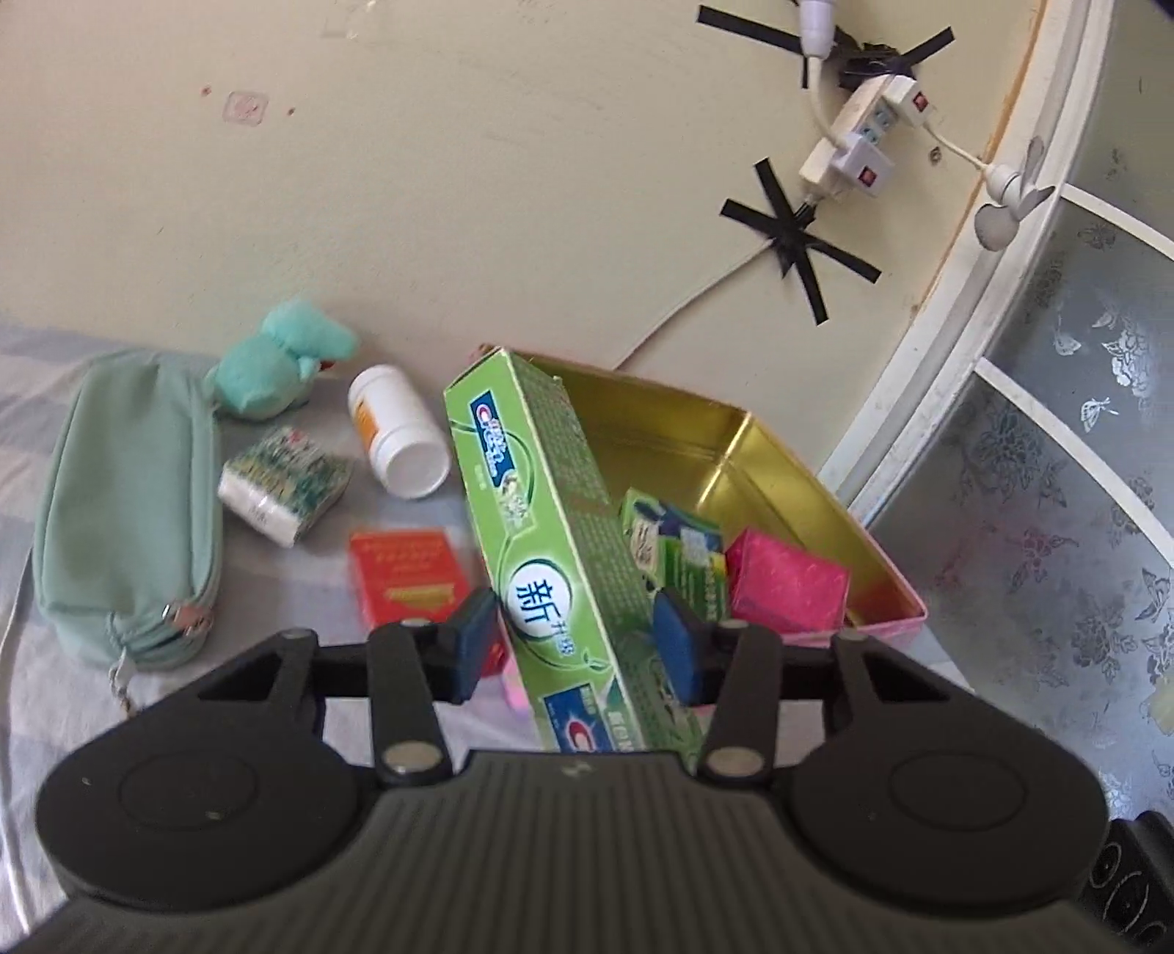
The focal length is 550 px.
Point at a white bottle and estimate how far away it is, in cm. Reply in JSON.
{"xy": [396, 434], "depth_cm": 32.9}
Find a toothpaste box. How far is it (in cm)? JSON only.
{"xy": [543, 543], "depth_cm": 13.9}
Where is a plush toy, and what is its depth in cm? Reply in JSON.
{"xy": [274, 370], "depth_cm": 33.4}
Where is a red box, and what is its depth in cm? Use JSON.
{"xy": [408, 579], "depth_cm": 26.5}
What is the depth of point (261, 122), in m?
0.30
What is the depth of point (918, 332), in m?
0.59
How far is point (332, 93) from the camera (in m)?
0.31
